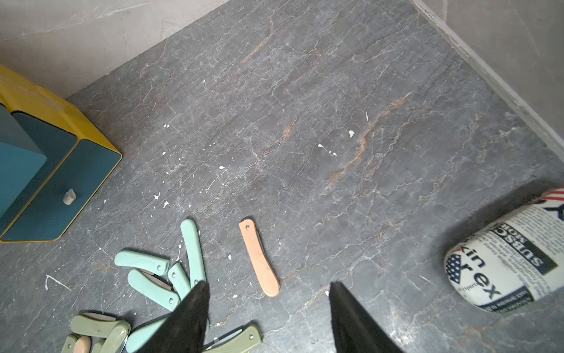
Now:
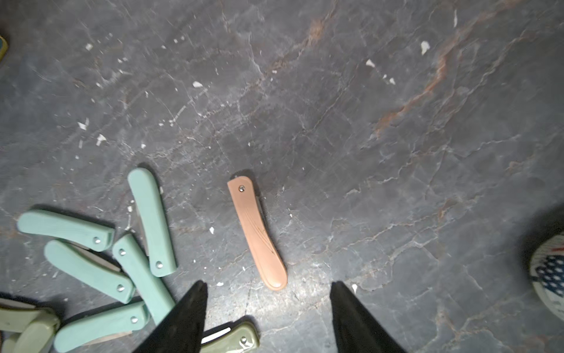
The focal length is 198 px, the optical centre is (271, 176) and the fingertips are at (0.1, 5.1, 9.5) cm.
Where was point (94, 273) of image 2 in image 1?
[156, 291]
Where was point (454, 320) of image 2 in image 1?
[404, 316]
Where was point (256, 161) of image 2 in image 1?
[256, 209]
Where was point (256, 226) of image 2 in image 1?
[257, 251]
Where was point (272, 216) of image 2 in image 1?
[267, 244]
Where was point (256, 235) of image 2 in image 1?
[258, 258]
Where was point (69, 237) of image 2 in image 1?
[142, 267]
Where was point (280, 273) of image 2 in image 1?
[274, 285]
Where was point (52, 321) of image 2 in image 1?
[127, 326]
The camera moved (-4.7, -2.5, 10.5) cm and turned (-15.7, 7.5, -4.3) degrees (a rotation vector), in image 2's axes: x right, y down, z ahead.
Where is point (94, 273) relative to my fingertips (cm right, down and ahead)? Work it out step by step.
Same point in image 1: (156, 291)
Lens distortion: small, but non-square pixels can throw off triangulation
Estimated depth ≈ 18.8 cm
Right of the camera ≈ -16.8 cm
Down from the camera ≈ 8.6 cm
Offset = (right, down, depth) − fingertips = (-16.8, 8.6, 18.8) − (0.1, 5.1, 9.5) = (-16.9, 3.5, 9.3) cm
If I closed now, would that point be between the fingertips? no
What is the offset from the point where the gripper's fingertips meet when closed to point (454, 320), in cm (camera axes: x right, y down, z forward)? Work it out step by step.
Same point in image 1: (404, 316)
Lens distortion: small
Corrected for the turn = (404, 316) rotated by (15.7, -7.5, 4.3) degrees = (348, 247)
Shift in x = 348 − 454 = -106 px
Pixels from centre = 348 − 271 = 77 px
Depth = (focal length × move right − pixels from centre × move ahead) ÷ shift = (198 × (-4.7) − 77 × 10.5) ÷ (-106) = (-930.6 − 808.5) ÷ (-106) = -1739.1 ÷ (-106) = 16.4 cm
Right of the camera ≈ 15.2 cm
Down from the camera ≈ 11.1 cm
Offset = (right, down, depth) − fingertips = (15.2, 11.1, 16.4) − (0.1, 5.1, 9.5) = (15.1, 6.0, 6.9) cm
If I closed now, would that point be between the fingertips? no
